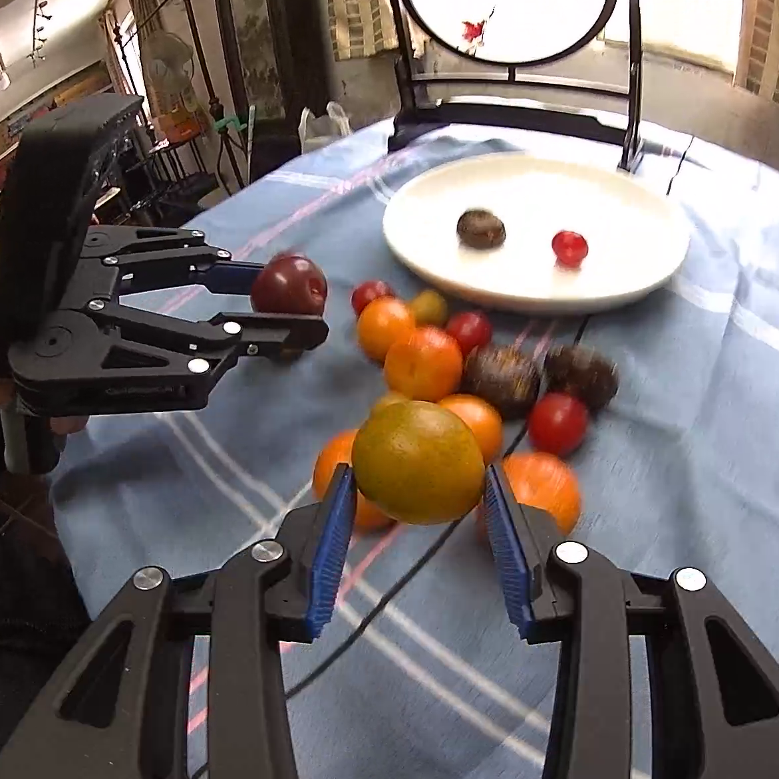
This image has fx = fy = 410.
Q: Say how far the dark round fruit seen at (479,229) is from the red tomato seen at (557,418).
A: Close to 180 mm.
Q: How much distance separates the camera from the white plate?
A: Estimated at 312 mm.
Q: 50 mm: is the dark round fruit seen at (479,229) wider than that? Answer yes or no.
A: No
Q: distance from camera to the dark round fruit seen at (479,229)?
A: About 306 mm from the camera.
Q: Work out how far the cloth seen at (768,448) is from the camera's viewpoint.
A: 171 mm, roughly.
